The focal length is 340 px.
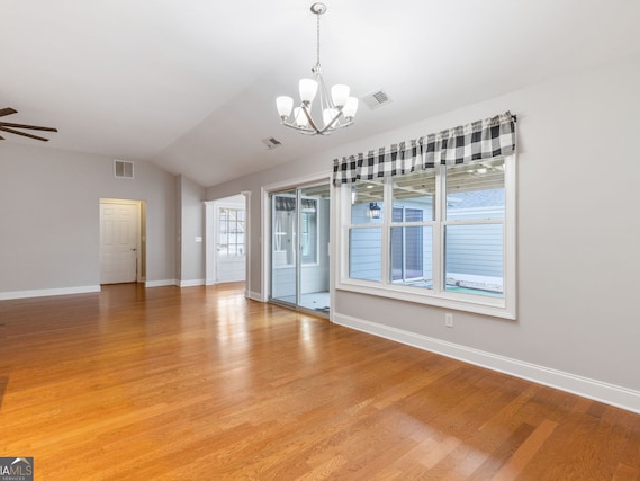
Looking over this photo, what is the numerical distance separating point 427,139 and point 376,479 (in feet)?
9.78

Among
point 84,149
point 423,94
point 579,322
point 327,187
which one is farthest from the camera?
point 84,149

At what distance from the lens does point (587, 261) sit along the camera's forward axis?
8.47 ft

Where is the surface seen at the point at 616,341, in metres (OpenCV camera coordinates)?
(2.16, 0.74, 2.45)

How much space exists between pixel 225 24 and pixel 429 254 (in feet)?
9.61

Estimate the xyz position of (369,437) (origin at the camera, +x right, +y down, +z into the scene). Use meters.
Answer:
(0.30, 1.21, 2.08)

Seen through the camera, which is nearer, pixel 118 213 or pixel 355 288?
pixel 355 288

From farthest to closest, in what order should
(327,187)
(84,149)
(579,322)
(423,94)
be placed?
(84,149), (327,187), (423,94), (579,322)

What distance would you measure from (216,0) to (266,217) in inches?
154

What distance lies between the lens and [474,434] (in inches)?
83.3

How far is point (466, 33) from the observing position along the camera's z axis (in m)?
2.56

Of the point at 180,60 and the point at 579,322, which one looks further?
the point at 180,60

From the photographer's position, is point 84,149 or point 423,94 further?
point 84,149

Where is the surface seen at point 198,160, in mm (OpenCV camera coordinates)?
(-2465, -1621, 6896)

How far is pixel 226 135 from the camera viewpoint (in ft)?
17.6

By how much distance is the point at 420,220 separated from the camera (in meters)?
3.84

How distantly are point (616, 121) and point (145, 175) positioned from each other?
331 inches

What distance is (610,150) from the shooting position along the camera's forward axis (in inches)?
97.2

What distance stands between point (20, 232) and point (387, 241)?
23.0 ft

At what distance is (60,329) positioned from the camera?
4.47m

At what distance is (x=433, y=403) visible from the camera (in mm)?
2498

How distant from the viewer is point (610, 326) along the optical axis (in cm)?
248

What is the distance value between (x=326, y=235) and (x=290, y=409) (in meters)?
3.33
